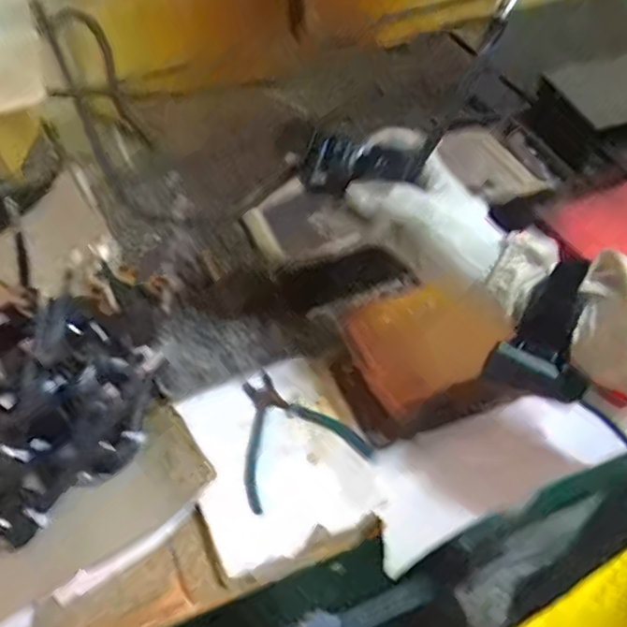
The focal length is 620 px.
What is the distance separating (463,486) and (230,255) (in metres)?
0.356

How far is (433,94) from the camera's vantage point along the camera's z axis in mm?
995

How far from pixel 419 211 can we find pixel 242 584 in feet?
1.152

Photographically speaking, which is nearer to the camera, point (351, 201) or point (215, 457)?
point (351, 201)

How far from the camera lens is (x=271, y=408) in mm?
646

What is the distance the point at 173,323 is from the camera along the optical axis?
705 mm

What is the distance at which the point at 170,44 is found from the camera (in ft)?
3.628

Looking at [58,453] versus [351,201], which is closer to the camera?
[351,201]

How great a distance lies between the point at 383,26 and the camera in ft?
4.192

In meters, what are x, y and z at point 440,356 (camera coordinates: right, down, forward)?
(0.121, 0.041, 0.592)

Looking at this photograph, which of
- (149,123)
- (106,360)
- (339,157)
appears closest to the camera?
(339,157)

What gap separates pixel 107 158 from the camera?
3.269 feet

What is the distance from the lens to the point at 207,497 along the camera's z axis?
58.6 centimetres

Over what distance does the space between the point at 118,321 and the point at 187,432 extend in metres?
0.157

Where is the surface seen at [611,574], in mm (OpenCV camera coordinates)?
(304, 266, 631)

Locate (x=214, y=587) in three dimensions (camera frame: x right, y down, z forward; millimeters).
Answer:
(-88, 244, 552)

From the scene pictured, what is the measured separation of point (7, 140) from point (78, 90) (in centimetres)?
21.9

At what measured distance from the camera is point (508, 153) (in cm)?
79.1

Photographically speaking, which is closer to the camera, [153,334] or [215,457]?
[215,457]

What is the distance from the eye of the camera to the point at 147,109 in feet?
3.361

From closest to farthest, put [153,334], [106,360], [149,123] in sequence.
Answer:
[106,360], [153,334], [149,123]

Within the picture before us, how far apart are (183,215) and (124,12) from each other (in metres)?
0.500

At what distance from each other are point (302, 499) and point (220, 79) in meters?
0.724
